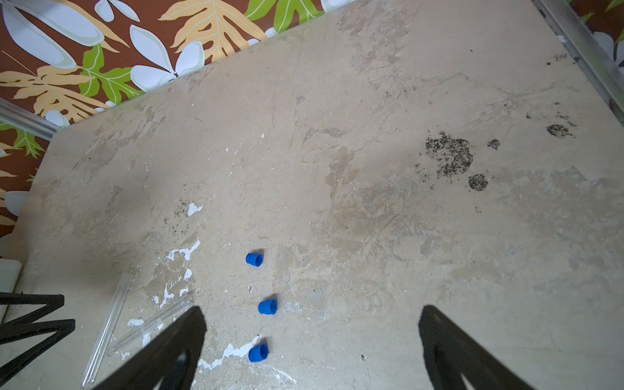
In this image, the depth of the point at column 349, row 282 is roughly 254 millimetres.
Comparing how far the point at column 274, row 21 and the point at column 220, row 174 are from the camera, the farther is the point at column 274, row 21.
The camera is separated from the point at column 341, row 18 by 406 millimetres.
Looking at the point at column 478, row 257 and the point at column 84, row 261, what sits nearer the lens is the point at column 478, row 257.
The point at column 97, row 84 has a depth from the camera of 561 millimetres.
